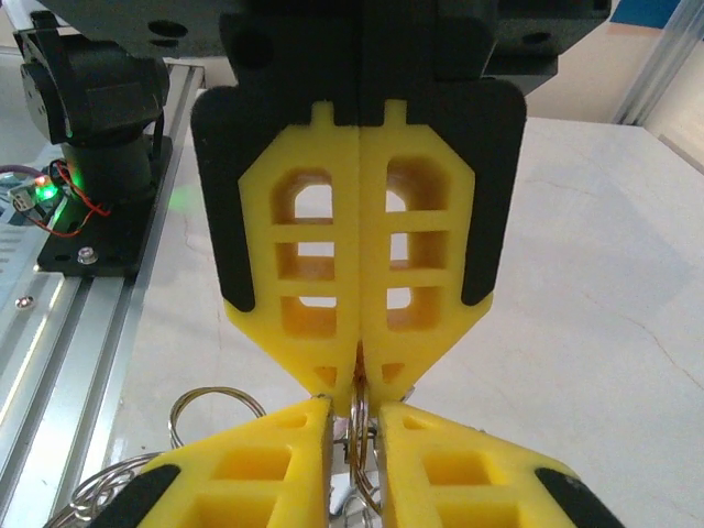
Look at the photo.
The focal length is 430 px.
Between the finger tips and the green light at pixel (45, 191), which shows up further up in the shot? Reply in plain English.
The green light at pixel (45, 191) is further up in the shot.
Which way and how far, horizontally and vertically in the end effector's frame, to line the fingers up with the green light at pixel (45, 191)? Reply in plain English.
You'd move 24.9cm to the left and 3.1cm down.
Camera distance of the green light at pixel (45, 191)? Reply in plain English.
Close to 34.5cm.
